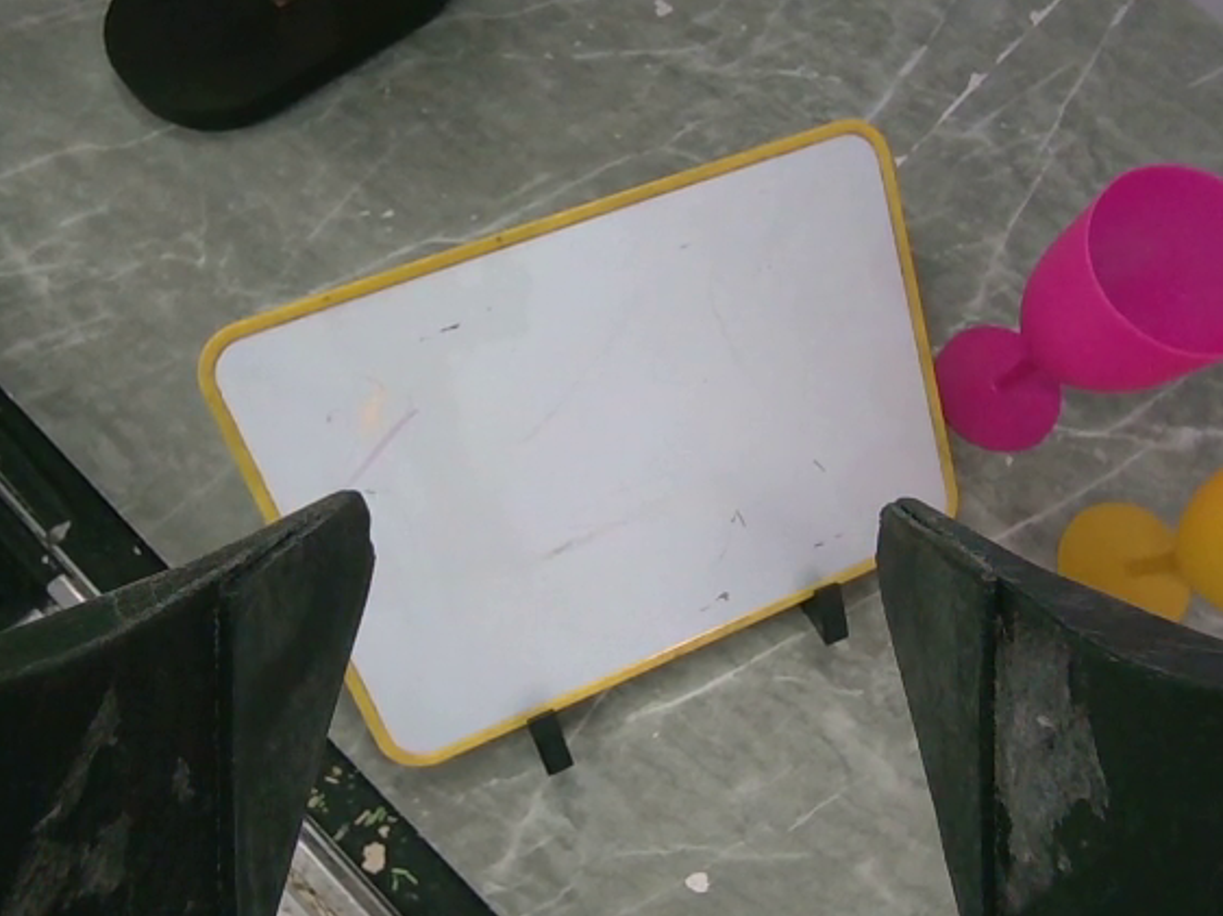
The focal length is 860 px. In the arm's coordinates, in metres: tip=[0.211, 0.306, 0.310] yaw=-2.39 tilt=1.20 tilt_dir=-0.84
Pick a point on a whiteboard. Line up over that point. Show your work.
Whiteboard: pixel (627, 421)
Going straight down, the gripper lands at: (620, 617)
Offset right in the image ≈ 0.002 m
Offset up in the image ≈ 0.079 m
Image right, in the arm's axes = (cos(yaw), sin(yaw)) = (cos(-2.39), sin(-2.39)) = (-0.731, -0.683)
Image up, in the arm's axes = (-sin(yaw), cos(yaw)) = (0.683, -0.731)
Move = offset right × image right + offset up × image up = 0.002 × (-0.731, -0.683) + 0.079 × (0.683, -0.731) = (0.052, -0.059) m
Target = tip + move = (0.211, 0.306) + (0.052, -0.059) = (0.263, 0.247) m
Length of the move = √(0.052² + (-0.059)²) = 0.079 m
Lined up before the move (within 0.02 m)? 0.079 ≥ 0.02, so no
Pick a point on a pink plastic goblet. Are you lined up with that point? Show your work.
Pink plastic goblet: pixel (1169, 279)
Going straight down, the gripper lands at: (620, 617)
Offset right in the image ≈ 0.240 m
Offset up in the image ≈ 0.141 m
Image right, in the arm's axes = (cos(yaw), sin(yaw)) = (cos(-2.39), sin(-2.39)) = (-0.731, -0.683)
Image up, in the arm's axes = (-sin(yaw), cos(yaw)) = (0.683, -0.731)
Move = offset right × image right + offset up × image up = 0.240 × (-0.731, -0.683) + 0.141 × (0.683, -0.731) = (-0.079, -0.267) m
Target = tip + move = (0.211, 0.306) + (-0.079, -0.267) = (0.132, 0.039) m
Length of the move = √((-0.079)² + (-0.267)²) = 0.278 m
Lined up (within 0.02 m)? 0.278 ≥ 0.02, so no
